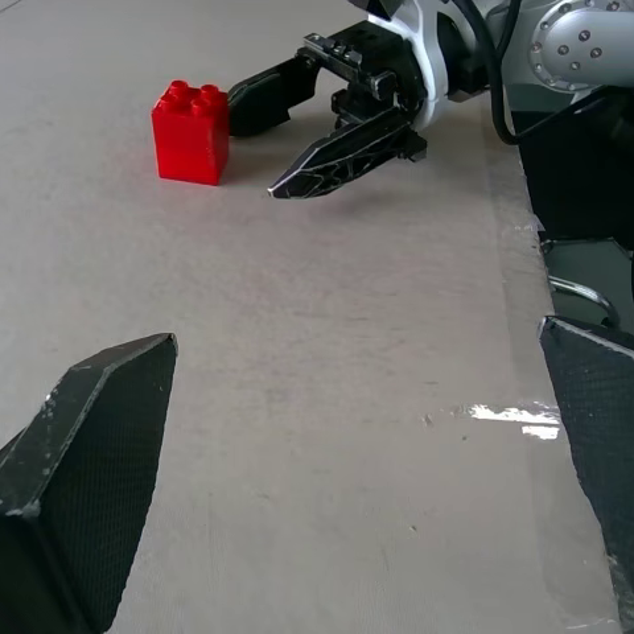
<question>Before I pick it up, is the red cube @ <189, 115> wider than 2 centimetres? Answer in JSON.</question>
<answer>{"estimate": true}</answer>
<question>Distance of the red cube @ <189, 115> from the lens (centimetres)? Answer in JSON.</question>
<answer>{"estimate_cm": 26.1}</answer>
